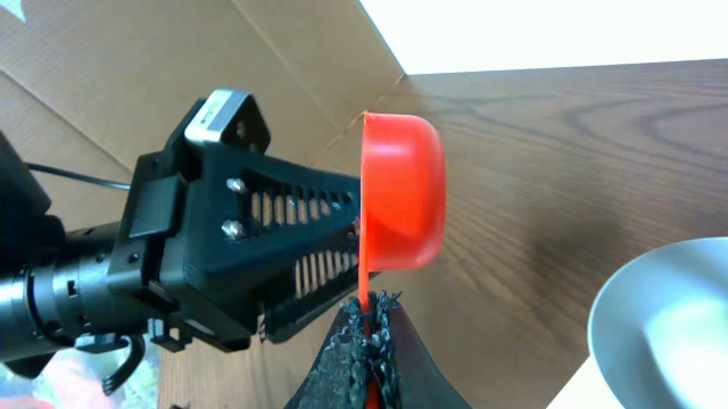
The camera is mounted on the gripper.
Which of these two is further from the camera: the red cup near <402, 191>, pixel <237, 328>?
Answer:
pixel <237, 328>
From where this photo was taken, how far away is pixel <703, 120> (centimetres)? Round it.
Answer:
around 35 centimetres
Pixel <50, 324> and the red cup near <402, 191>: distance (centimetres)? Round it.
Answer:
around 17 centimetres
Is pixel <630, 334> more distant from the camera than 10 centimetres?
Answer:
yes
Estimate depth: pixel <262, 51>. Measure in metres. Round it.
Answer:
around 0.78 metres
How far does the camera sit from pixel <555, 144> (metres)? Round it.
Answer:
around 0.45 metres
